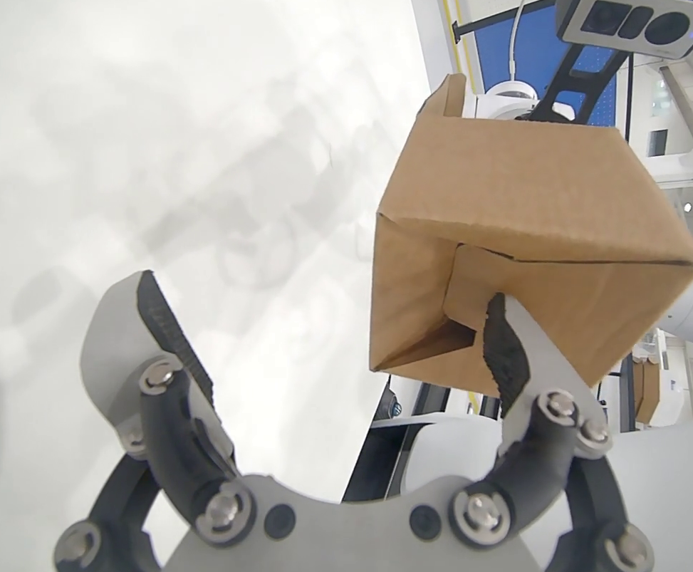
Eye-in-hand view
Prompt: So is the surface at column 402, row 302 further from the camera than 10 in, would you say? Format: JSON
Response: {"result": false}

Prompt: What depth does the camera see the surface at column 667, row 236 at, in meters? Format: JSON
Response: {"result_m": 0.080}

